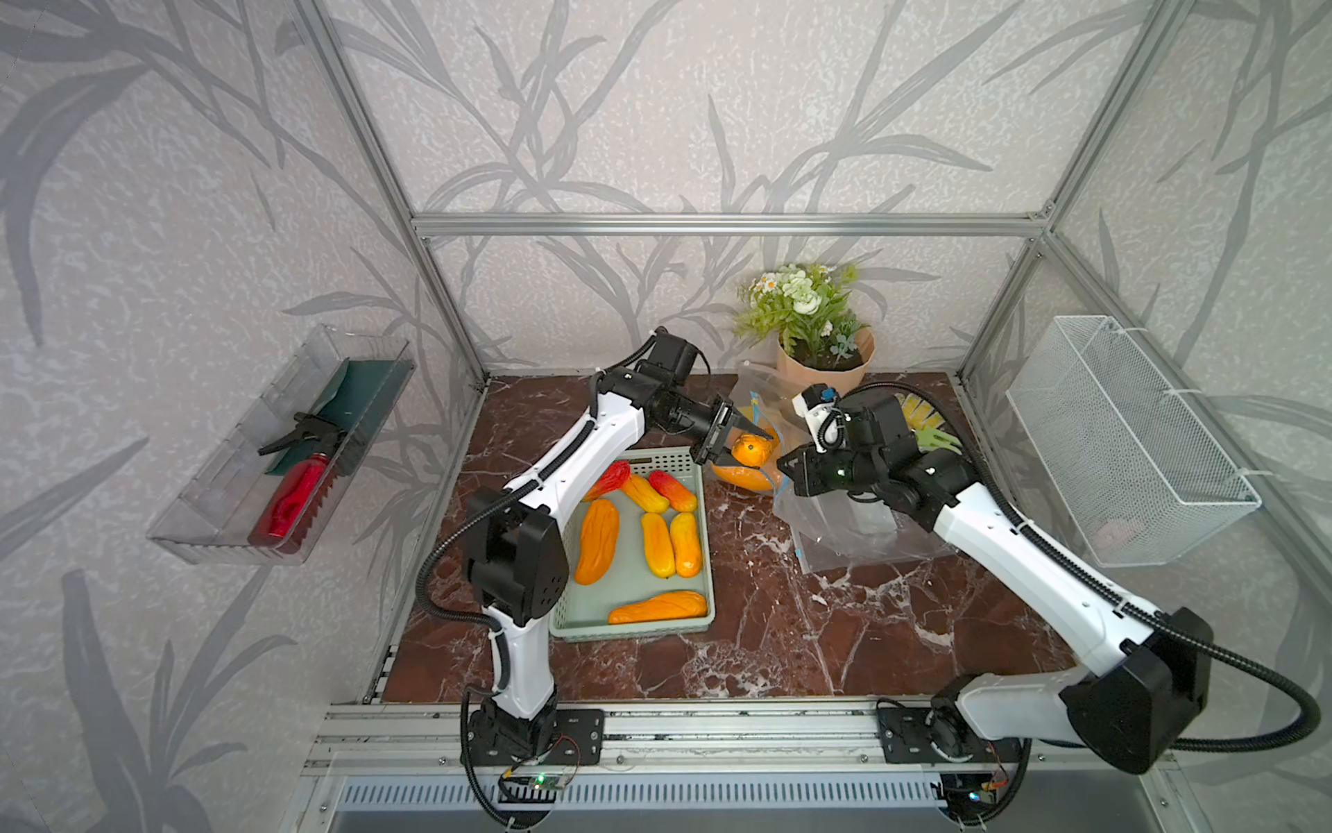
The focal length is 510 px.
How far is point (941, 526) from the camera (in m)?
0.531
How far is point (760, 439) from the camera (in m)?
0.732
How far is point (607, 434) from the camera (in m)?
0.577
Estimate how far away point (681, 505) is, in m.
0.958
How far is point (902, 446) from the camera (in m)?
0.587
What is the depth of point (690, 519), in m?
0.937
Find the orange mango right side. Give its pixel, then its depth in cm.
(684, 532), 91.4 cm
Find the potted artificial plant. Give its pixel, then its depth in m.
(803, 307), 0.923 m
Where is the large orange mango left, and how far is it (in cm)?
(599, 527), 90.5 cm
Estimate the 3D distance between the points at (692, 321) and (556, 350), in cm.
33.7
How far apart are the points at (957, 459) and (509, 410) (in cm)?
94.0
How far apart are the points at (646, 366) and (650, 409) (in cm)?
9.3
